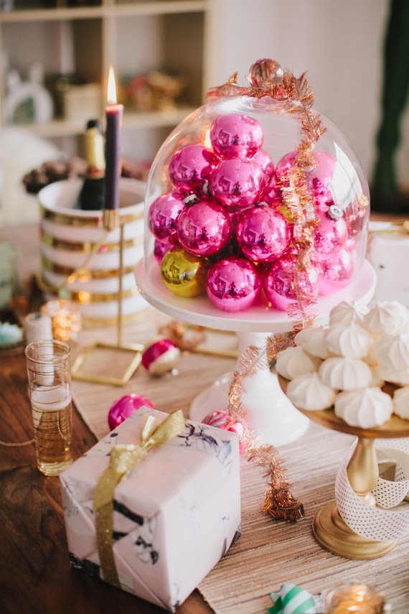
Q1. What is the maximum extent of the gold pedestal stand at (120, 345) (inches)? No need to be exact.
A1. 9 inches.

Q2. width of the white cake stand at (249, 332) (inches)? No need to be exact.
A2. 10 inches.

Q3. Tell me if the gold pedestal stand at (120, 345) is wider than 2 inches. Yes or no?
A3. Yes.

